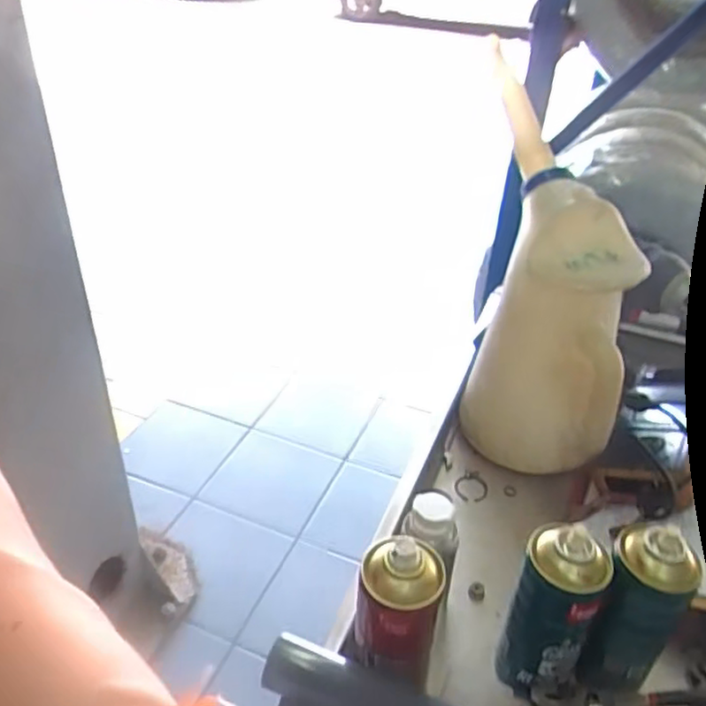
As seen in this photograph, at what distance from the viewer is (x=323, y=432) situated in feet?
7.88

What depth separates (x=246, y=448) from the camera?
6.183 feet

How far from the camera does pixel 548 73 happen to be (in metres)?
1.43

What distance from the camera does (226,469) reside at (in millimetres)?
1816

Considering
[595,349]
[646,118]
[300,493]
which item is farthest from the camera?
[646,118]

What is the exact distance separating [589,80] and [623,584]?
231.9 centimetres

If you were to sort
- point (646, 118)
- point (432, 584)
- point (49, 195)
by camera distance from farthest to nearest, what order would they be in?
point (646, 118) → point (49, 195) → point (432, 584)

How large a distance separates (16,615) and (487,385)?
2.003ft

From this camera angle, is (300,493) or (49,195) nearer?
(49,195)

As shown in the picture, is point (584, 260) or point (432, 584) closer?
point (432, 584)

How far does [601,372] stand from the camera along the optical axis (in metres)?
0.67

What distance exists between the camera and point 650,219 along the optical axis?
4.982ft

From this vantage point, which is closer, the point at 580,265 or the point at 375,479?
the point at 580,265

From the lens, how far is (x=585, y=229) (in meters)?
0.69

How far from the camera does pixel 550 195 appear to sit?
2.318ft

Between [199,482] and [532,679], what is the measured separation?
53.34 inches

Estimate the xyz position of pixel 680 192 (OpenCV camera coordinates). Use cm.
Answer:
(73.6, -36.0, 147.2)

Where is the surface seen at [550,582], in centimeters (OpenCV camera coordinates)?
(14.8, 17.1, 49.0)

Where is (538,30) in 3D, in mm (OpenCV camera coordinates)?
(378, -658, 1338)

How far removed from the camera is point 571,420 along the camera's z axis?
0.72 meters

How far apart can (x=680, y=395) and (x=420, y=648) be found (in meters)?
0.50

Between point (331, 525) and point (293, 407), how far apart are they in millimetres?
776
